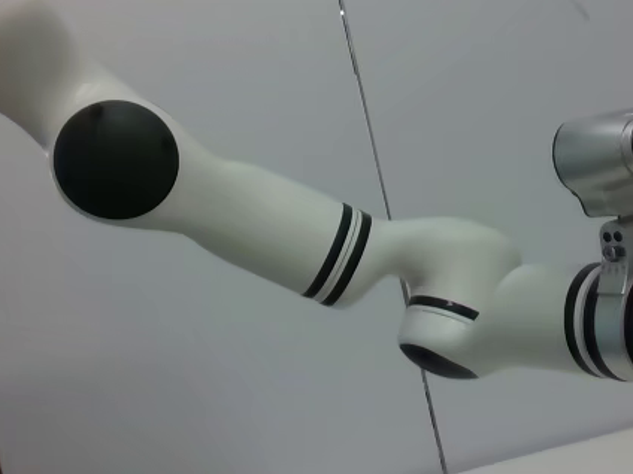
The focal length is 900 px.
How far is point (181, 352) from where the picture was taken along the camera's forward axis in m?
0.910

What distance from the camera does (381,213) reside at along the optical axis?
0.917 m

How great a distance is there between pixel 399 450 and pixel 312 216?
1.456 feet

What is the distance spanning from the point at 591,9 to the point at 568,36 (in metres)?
0.039

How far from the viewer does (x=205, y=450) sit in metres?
0.912

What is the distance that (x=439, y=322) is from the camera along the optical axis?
56.4 centimetres

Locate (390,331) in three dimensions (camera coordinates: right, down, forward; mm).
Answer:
(75, 97, 919)

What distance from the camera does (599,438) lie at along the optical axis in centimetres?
92.7

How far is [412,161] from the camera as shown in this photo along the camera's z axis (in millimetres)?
918

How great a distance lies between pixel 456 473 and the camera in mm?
925

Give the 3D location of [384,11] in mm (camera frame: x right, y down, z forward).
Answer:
(69, -231, 913)

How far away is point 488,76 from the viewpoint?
0.923 m

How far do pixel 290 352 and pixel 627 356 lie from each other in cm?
48.0

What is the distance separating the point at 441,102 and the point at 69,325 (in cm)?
42.9

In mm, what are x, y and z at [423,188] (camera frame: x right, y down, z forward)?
(109, -50, 919)

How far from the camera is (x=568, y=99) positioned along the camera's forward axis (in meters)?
0.928

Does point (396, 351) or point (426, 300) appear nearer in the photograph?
point (426, 300)

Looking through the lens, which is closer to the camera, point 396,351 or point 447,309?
point 447,309

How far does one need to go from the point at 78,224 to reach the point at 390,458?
0.387 meters

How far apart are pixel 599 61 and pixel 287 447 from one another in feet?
1.680
